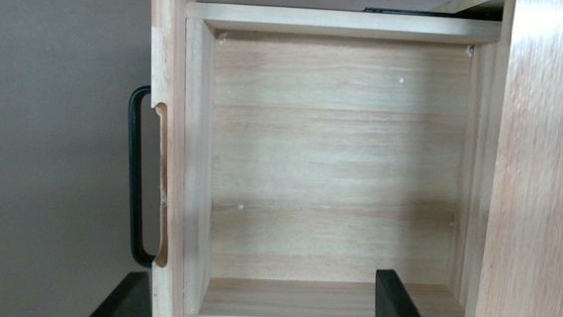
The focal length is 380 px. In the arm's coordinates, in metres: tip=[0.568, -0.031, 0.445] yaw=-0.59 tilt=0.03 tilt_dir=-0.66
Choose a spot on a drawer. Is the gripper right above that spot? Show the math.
Drawer: at (335, 189)
Going straight down, the gripper lands at: (268, 148)
Offset right in the picture ~ 0.070 m
Offset up in the picture ~ -0.045 m
Picture right, in the arm's axes = (cos(yaw), sin(yaw)) = (cos(-0.59), sin(-0.59)) = (0.831, -0.556)
Picture up, in the arm's axes = (-sin(yaw), cos(yaw)) = (0.556, 0.831)
Move = offset right * picture right + offset up * picture up = 0.070 * (0.831, -0.556) + (-0.045) * (0.556, 0.831) = (0.033, -0.076) m
Goal = tip + move = (0.568, -0.031) + (0.033, -0.076) = (0.601, -0.107) m
Distance to move = sqrt(0.033**2 + (-0.076)**2) = 0.083 m
Lined up (within 0.02 m)? 0.083 >= 0.02, so no
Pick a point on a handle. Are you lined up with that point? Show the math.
Handle: at (135, 179)
Going straight down, the gripper lands at: (268, 148)
Offset right in the picture ~ -0.118 m
Offset up in the picture ~ -0.015 m
Picture right, in the arm's axes = (cos(yaw), sin(yaw)) = (cos(-0.59), sin(-0.59)) = (0.831, -0.556)
Picture up, in the arm's axes = (-sin(yaw), cos(yaw)) = (0.556, 0.831)
Move = offset right * picture right + offset up * picture up = -0.118 * (0.831, -0.556) + (-0.015) * (0.556, 0.831) = (-0.106, 0.053) m
Goal = tip + move = (0.568, -0.031) + (-0.106, 0.053) = (0.462, 0.022) m
Distance to move = sqrt((-0.106)**2 + 0.053**2) = 0.119 m
Lined up (within 0.02 m)? 0.119 >= 0.02, so no
